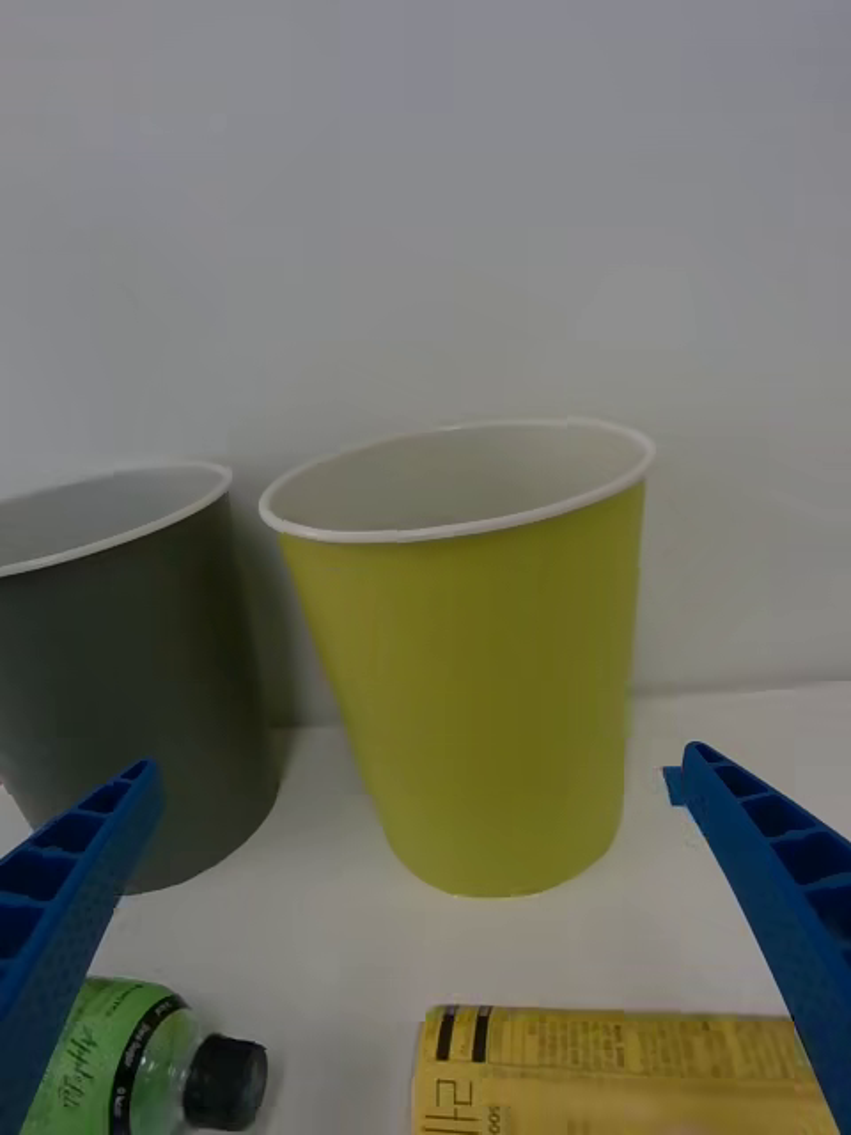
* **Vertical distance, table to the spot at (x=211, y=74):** 45.6 centimeters.
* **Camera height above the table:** 32.3 centimeters.
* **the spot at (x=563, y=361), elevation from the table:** 26.3 centimeters.
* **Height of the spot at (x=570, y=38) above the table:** 43.8 centimeters.
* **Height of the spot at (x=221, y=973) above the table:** 0.0 centimeters.
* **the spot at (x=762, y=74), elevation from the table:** 40.2 centimeters.
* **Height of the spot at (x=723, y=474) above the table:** 17.4 centimeters.
